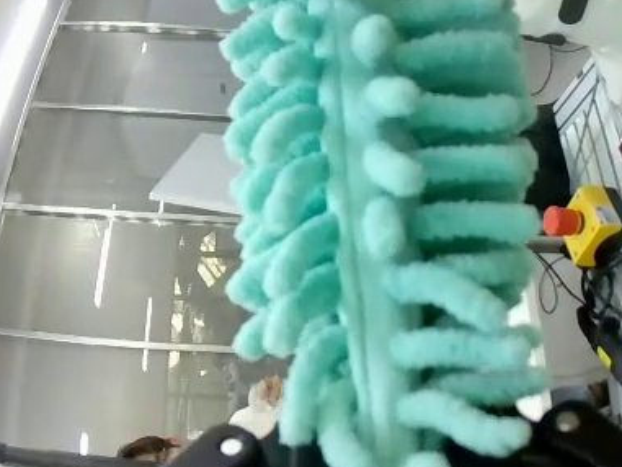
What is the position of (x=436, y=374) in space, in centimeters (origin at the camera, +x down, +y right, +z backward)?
(2.4, 2.1, -9.6)

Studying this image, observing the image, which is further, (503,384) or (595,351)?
(595,351)

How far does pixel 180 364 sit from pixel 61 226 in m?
0.870

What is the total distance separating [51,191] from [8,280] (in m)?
0.484

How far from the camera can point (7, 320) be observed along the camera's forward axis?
2.438 meters

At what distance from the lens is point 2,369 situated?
2361 mm

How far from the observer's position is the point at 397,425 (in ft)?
0.304

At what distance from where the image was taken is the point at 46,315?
248.7 centimetres

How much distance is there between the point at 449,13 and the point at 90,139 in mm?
3000

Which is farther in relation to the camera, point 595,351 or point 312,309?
point 595,351

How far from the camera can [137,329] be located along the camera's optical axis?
8.403ft

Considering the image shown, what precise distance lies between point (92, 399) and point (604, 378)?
2268 millimetres

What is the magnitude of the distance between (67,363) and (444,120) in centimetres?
266.7

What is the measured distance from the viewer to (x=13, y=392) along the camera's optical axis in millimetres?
2344

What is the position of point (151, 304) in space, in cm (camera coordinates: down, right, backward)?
(32.9, -73.4, -261.1)

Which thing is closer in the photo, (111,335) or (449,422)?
(449,422)

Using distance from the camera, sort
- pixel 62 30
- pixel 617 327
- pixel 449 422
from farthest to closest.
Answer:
pixel 62 30, pixel 617 327, pixel 449 422

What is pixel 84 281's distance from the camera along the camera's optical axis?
8.461 feet

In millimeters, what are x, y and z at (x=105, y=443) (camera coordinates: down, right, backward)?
(925, -911, -2367)

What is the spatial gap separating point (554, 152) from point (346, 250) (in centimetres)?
81.9

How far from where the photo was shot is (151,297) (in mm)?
2622

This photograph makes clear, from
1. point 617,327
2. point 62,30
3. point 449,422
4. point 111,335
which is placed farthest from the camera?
point 62,30

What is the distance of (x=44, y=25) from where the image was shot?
2.987 metres
